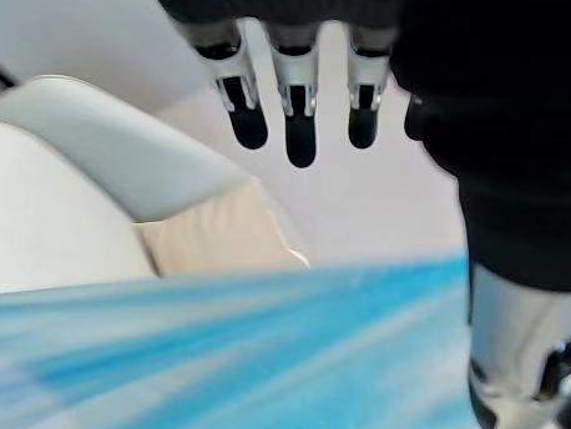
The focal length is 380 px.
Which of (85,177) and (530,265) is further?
(85,177)

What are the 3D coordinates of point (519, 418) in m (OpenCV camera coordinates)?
(0.072, 0.063, 0.105)

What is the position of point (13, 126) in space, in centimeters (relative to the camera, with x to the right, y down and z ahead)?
(-49.2, -16.0, 77.5)

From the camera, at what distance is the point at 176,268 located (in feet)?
2.859

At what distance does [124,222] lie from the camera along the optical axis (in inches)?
35.12

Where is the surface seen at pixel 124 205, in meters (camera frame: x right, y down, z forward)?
(-0.373, -0.022, 0.956)

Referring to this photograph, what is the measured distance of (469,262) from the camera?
3.04 inches

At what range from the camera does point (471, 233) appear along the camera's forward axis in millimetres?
70

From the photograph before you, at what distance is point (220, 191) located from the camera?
103.6 cm

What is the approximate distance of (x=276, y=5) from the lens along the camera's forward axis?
70mm

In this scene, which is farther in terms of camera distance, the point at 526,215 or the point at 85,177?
the point at 85,177

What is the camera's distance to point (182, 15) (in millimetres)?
76

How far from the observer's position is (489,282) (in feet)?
0.234

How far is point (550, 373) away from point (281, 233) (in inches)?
34.44

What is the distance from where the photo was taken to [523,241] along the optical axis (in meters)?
0.060

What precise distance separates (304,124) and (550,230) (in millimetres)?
133

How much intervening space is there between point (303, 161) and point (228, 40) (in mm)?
84
